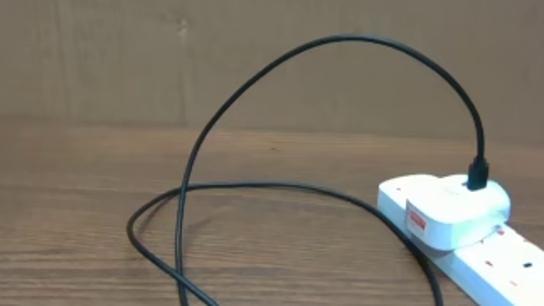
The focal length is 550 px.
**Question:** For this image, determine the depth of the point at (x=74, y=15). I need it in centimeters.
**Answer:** Roughly 60.9 cm

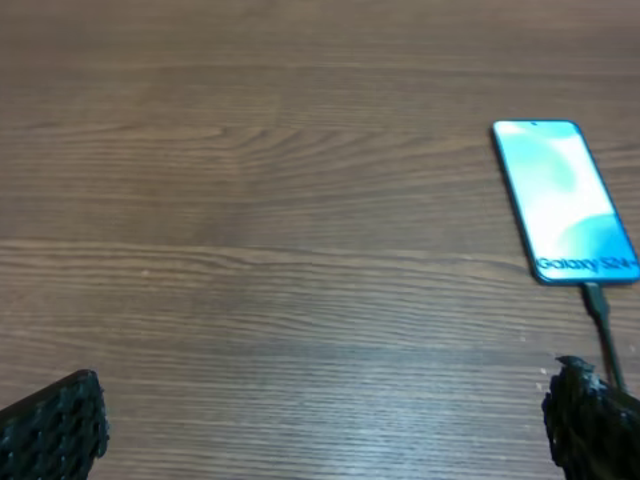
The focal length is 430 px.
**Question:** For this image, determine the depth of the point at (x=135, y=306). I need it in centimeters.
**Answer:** Roughly 29.1 cm

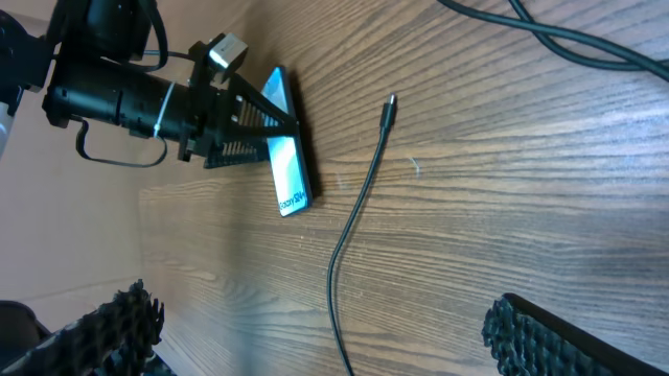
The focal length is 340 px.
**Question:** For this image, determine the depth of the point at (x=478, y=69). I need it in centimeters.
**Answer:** Roughly 23.0 cm

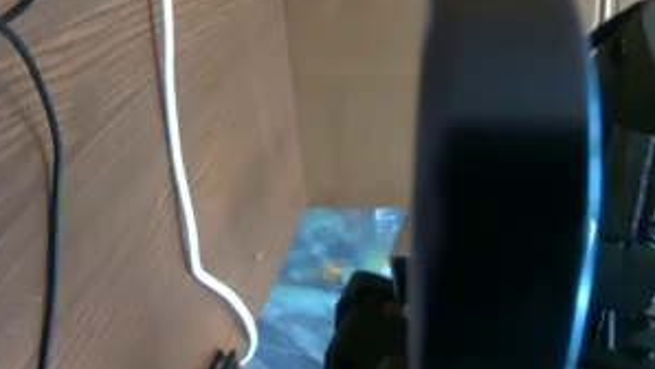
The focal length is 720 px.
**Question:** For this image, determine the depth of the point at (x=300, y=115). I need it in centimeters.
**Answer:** Roughly 102.6 cm

